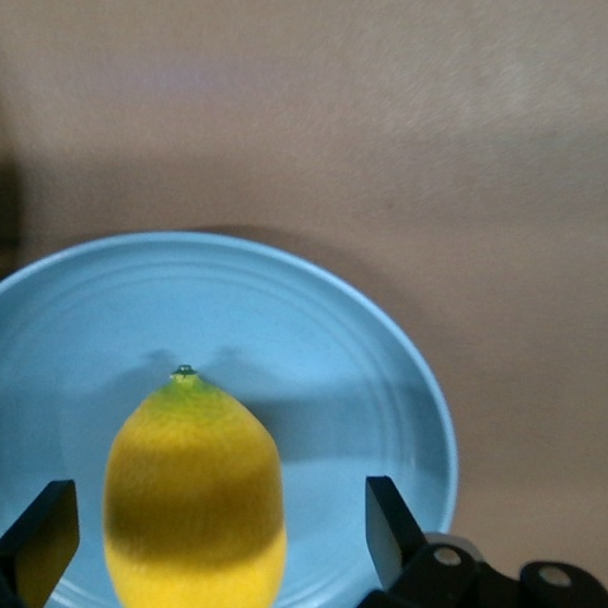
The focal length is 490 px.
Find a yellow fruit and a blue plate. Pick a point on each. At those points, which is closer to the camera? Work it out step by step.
Yellow fruit: pixel (194, 531), depth ≈ 13.8 cm
Blue plate: pixel (31, 385), depth ≈ 18.2 cm
Depths: 13.8 < 18.2
Closer: yellow fruit
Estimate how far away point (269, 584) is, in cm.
14.9
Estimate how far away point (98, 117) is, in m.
0.161
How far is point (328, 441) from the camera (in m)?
0.191
